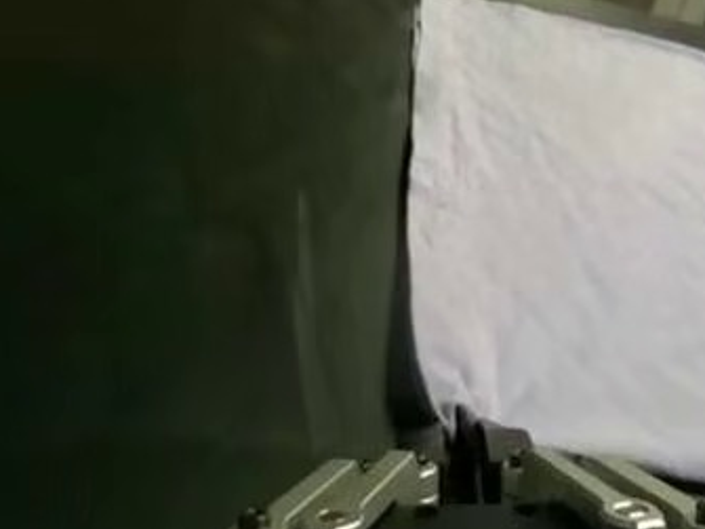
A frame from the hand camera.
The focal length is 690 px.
closest to cam between the spot at pixel (390,72) and the spot at pixel (121,380)?
(A) the spot at pixel (121,380)
(B) the spot at pixel (390,72)
-> A
How big is the depth gap between the spot at pixel (291,34) and the spot at pixel (158,517)?
(A) 160 mm
(B) 244 mm
(C) 69 mm
(D) 105 mm
-> B
Tell me the distance from the viewpoint to the spot at pixel (137,20).
(A) 780 mm
(B) 234 mm
(C) 128 mm
(D) 427 mm
-> D
Work out how far the spot at pixel (142,365) is from the camera's viewpoint.
(A) 241 mm
(B) 875 mm
(C) 126 mm
(D) 459 mm
-> A
How far off is the spot at pixel (11,72) from whoever took this picture?
(A) 191 mm
(B) 363 mm
-> B
